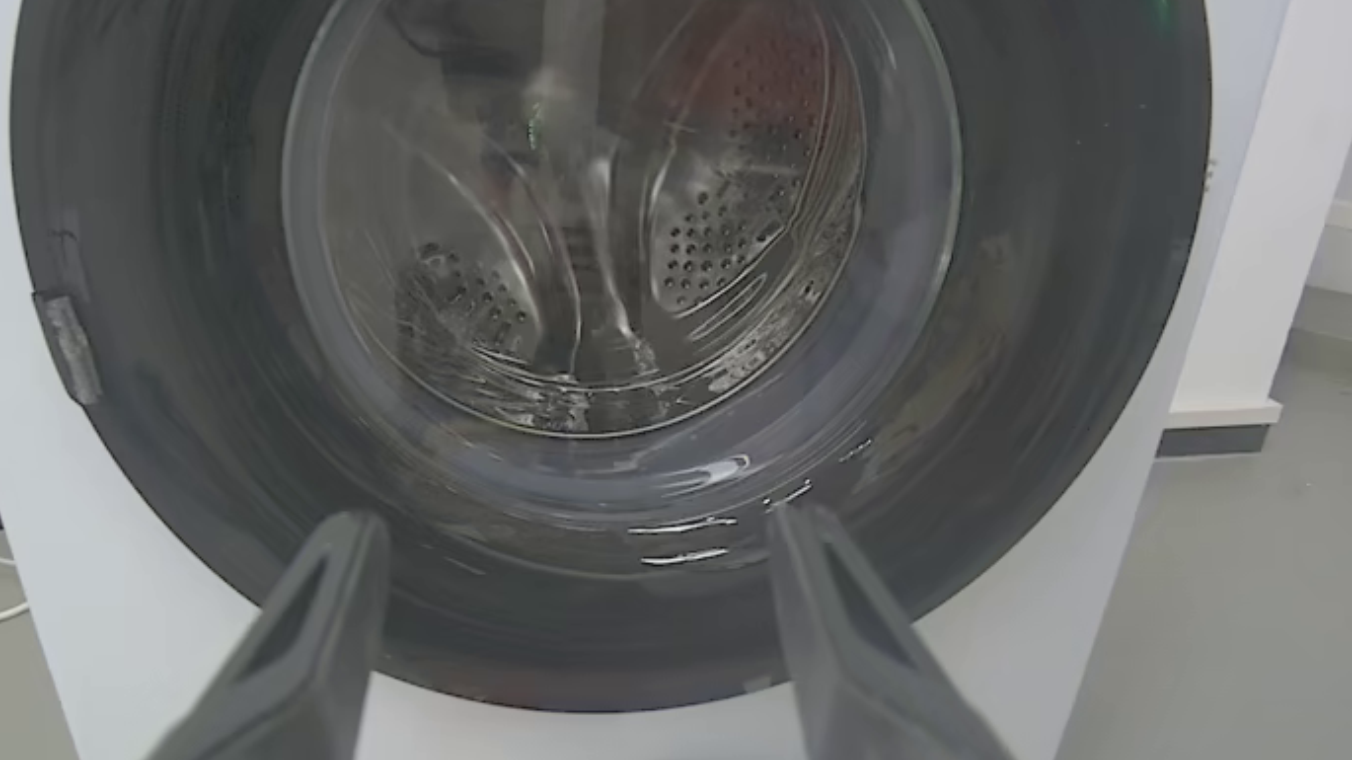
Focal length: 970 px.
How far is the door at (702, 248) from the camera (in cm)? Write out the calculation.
Actual size ≈ 48.6 cm
Edge pixels: (24, 248), (1187, 248)
Apparent size = 1187 - 24 = 1163 px
Distance from the camera = focal length * actual size / apparent size = 970 * 48.6 / 1163 = 40.5 cm
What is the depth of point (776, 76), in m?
0.447
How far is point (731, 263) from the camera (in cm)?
50.2
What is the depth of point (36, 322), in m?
0.419
